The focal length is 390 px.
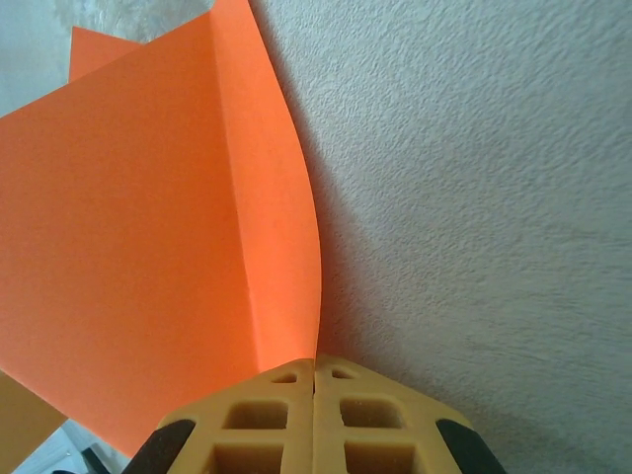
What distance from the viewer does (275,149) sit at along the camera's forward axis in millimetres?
87

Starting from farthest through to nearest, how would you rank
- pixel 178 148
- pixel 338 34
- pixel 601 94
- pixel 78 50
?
pixel 78 50 > pixel 178 148 > pixel 338 34 > pixel 601 94

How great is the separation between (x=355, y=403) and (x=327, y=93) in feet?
0.193

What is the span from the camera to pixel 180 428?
61 millimetres

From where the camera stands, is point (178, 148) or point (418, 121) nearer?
point (418, 121)

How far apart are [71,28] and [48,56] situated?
32 millimetres

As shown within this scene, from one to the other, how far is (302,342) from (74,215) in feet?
0.208

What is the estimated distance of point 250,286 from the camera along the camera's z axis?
0.359 ft

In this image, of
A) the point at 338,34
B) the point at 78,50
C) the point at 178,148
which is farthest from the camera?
the point at 78,50

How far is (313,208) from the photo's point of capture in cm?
8.6

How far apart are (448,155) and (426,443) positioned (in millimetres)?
45

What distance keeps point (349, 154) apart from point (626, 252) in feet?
0.153

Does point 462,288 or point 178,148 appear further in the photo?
point 178,148

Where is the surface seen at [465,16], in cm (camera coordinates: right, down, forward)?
(2.2, -3.1, 5.5)

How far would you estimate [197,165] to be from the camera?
0.098 meters

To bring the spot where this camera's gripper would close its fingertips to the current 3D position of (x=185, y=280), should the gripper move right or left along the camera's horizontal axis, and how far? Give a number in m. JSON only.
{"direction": "left", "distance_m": 0.035}

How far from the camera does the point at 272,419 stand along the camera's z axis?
0.239 ft

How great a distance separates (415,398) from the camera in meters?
0.070

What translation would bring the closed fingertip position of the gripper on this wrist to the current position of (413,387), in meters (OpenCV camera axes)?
(0.021, 0.000, -0.008)

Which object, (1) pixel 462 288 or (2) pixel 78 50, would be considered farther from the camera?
(2) pixel 78 50

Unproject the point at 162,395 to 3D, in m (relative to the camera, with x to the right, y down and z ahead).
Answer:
(-0.043, 0.045, 0.109)

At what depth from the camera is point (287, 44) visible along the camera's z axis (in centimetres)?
7.7

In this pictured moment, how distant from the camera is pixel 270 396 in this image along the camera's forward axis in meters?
0.072

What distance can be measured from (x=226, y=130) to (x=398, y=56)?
49 millimetres

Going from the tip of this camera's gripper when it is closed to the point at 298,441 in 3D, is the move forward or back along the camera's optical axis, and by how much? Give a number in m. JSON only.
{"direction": "back", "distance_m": 0.036}

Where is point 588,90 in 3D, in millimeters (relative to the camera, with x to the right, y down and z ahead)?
(35, -18, 49)

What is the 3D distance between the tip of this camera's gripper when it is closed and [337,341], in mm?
10
